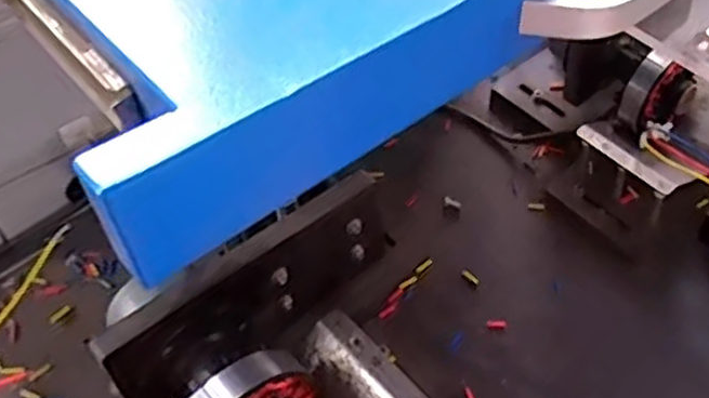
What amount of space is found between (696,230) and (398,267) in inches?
10.17

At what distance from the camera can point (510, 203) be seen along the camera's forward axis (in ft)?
2.199

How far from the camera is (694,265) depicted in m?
0.603

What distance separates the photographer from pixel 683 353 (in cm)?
55.9

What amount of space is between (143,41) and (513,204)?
17.85 inches

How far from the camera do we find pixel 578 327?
0.576m

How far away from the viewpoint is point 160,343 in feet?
1.625

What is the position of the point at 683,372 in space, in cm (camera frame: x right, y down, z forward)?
(25.0, 13.5, 55.0)

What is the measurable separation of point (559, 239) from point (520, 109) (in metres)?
0.162

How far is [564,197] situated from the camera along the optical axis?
2.131 feet

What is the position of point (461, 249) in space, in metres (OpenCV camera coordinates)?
(0.094, 0.043, 0.645)

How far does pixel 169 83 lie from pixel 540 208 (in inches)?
17.99

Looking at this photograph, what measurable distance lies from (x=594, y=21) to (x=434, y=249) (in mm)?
364

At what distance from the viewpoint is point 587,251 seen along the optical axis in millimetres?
609

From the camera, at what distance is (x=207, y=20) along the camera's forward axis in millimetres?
282

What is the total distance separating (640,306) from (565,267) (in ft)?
0.221

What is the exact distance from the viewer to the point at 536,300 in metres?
0.598

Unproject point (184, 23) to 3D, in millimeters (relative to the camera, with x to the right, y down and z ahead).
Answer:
(-57, -63, 280)
